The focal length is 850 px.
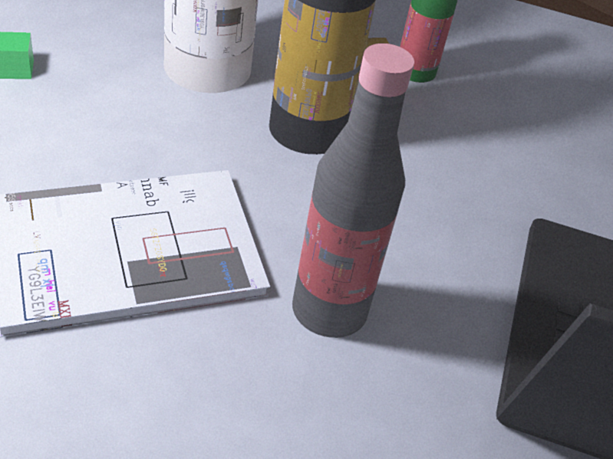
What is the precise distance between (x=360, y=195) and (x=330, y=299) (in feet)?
0.335

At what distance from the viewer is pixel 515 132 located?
85.5cm

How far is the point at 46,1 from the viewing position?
2.987 ft

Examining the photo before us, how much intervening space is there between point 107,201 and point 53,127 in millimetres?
120

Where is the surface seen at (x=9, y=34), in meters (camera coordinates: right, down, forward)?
(-0.281, -0.185, 0.806)

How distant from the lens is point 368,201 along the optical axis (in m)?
0.543

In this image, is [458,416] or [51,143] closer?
[458,416]

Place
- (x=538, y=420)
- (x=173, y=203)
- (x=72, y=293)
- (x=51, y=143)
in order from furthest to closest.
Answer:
(x=51, y=143) → (x=173, y=203) → (x=72, y=293) → (x=538, y=420)

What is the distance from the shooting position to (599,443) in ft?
1.875

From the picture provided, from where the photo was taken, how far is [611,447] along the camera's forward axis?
0.570m

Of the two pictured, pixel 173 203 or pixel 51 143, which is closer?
pixel 173 203

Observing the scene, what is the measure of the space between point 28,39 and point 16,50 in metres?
0.021

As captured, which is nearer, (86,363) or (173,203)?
(86,363)

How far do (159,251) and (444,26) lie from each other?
1.259ft

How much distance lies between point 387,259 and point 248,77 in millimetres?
267

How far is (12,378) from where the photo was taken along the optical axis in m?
0.581

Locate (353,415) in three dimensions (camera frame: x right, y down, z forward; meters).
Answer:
(0.033, 0.131, 0.596)

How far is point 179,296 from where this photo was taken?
63.5 cm

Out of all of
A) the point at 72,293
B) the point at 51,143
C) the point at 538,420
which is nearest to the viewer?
the point at 538,420

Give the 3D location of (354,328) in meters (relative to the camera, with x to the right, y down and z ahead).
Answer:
(0.037, 0.075, 0.642)

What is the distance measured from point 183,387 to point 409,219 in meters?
0.260

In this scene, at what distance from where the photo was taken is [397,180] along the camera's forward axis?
549 mm

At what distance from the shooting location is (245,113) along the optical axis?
0.819m
